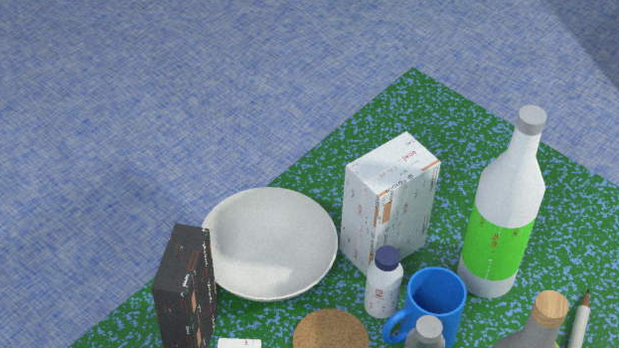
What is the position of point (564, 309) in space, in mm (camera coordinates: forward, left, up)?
(811, -231, -123)

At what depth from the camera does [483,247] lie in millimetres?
1105

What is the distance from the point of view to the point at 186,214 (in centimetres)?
204.0

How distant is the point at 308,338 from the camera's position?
112.6cm

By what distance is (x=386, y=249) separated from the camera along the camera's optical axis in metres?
1.092

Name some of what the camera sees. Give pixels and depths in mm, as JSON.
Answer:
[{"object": "marker", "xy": [576, 337], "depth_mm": 1121}, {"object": "bottle", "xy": [504, 211], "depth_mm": 1043}]

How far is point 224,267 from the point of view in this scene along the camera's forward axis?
3.887 ft

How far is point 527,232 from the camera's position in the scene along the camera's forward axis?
1.083 meters

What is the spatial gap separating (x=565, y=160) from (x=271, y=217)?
451 millimetres

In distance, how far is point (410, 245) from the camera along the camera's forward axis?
1.201 metres

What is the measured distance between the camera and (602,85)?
2347mm

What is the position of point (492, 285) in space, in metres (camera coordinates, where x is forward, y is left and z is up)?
(1.155, -0.235, -0.144)

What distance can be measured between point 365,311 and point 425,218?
145 mm
